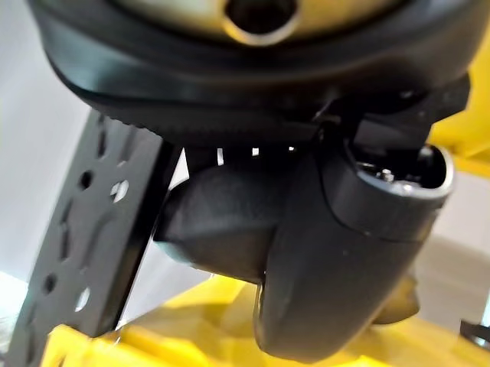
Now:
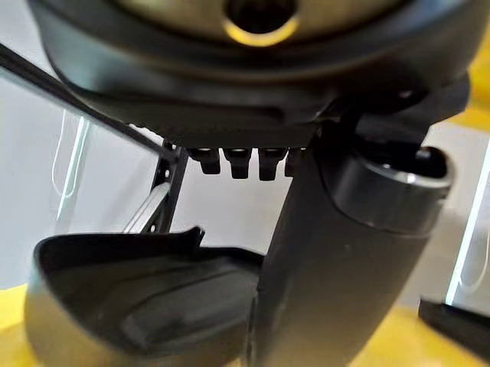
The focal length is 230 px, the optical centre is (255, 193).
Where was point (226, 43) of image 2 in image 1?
on the gripper
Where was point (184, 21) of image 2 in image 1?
on the gripper
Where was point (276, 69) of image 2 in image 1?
on the gripper
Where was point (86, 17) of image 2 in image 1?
on the gripper
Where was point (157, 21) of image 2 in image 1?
on the gripper
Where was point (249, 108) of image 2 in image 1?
on the gripper
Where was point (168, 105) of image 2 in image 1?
on the gripper
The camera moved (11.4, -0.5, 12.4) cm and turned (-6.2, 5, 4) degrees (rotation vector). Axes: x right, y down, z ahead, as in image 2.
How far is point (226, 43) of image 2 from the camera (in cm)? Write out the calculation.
Same point in image 1: it moves with the camera, so can't triangulate
Depth ~ 4.3 cm
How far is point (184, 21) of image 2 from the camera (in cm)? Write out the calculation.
Same point in image 1: it moves with the camera, so can't triangulate
Depth ~ 4.0 cm
